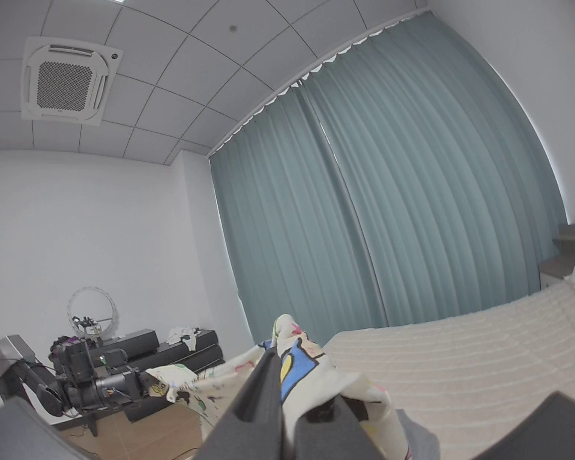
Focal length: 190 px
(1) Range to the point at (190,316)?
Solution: ~81.7 inches
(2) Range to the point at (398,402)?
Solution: ~18.9 inches
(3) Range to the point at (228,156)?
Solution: ~98.3 inches
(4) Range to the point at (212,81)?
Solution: ~63.8 inches
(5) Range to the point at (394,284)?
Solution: ~54.1 inches
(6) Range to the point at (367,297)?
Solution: ~58.2 inches
